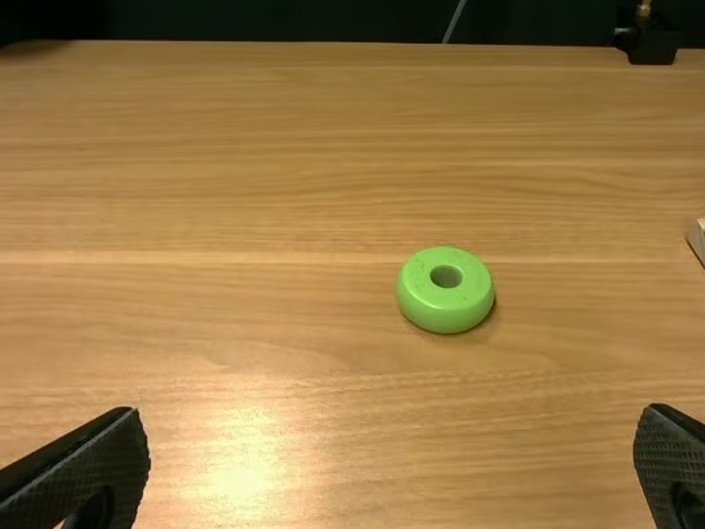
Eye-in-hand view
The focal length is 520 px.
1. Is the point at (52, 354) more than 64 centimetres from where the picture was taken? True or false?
false
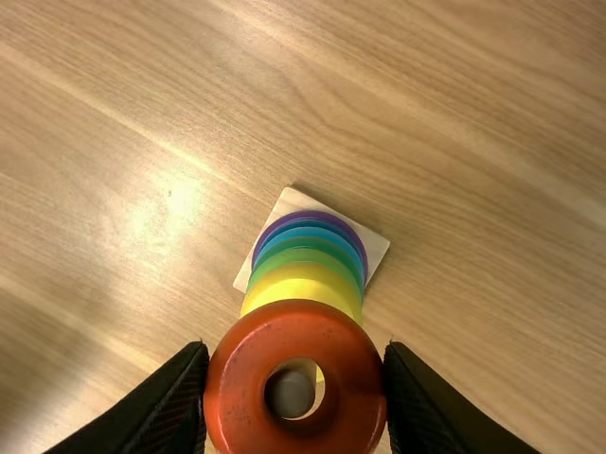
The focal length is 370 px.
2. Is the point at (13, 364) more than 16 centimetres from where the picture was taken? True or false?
true
